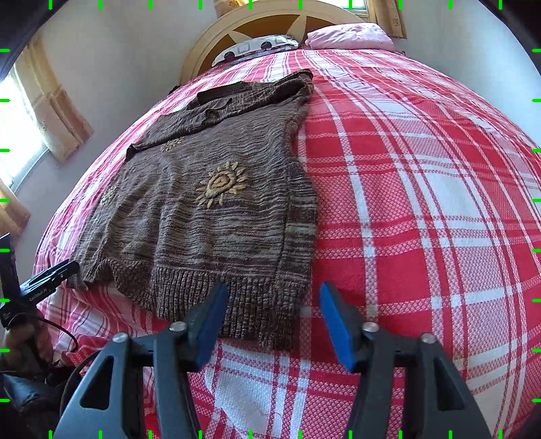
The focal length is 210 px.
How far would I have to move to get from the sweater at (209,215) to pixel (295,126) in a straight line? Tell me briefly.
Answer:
Best guess: 12.8 centimeters.
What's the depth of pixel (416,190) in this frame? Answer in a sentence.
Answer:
It's 12.8 centimeters away.
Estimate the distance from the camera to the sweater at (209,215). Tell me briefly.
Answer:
Approximately 17.4 centimeters.
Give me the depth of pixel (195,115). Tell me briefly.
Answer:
Approximately 38.3 centimeters.
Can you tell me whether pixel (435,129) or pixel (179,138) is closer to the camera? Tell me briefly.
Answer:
Should be pixel (435,129).
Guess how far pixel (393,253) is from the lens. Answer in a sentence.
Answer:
I'd say 11.6 centimeters.
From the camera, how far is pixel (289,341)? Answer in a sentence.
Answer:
Pixel (289,341) sits about 11.4 centimeters away.
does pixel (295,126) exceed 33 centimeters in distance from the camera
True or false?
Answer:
false
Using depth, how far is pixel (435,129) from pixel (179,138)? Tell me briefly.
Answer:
About 40.3 centimeters.
